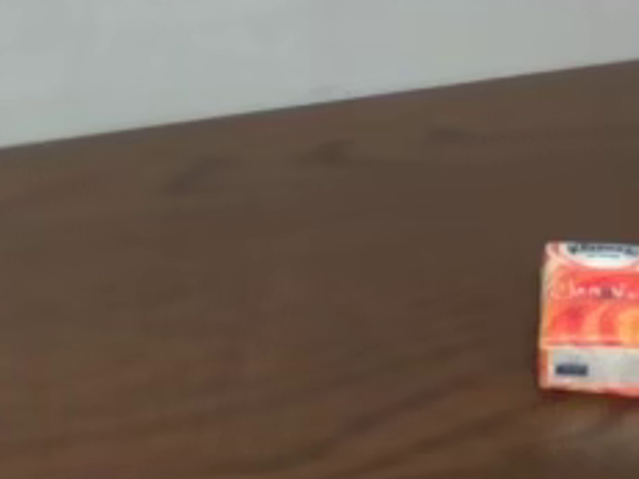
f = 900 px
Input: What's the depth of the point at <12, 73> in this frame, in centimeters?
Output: 57.2 cm
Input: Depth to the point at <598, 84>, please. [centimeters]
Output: 60.2 cm
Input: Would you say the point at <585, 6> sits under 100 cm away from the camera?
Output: Yes
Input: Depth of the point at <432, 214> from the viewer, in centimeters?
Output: 47.5 cm
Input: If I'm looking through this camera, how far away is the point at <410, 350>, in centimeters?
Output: 38.2 cm
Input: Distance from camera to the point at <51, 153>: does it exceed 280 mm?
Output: Yes
